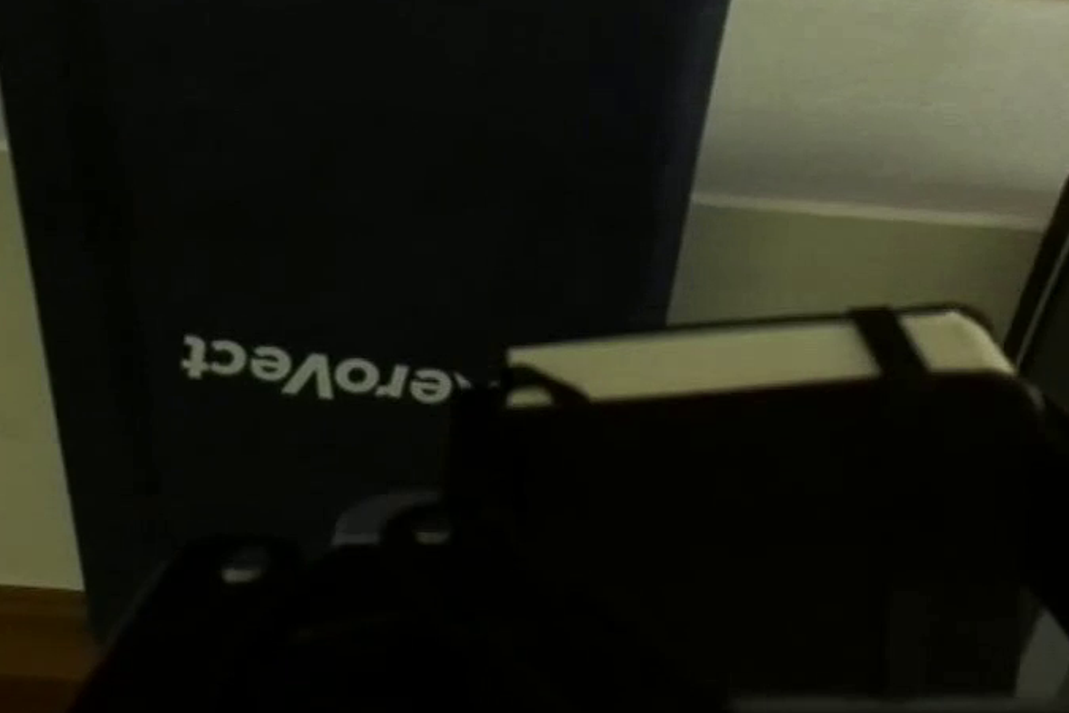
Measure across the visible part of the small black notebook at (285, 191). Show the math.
Real size ≈ 14.6 cm
Edges: (27, 236), (703, 120)
Size in the image = sqrt((703 - 27)^2 + (236 - 120)^2) = 686 px
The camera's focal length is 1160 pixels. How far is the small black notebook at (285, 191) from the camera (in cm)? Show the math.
Distance from the camera = focal length * real size / size in the image = 1160 * 14.6 / 686 = 24.7 cm
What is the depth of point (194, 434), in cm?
28.0
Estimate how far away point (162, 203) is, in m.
0.246
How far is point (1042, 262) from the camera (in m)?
0.261
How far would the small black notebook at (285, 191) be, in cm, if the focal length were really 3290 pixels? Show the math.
Distance from the camera = focal length * real size / size in the image = 3290 * 14.6 / 686 = 70.0 cm
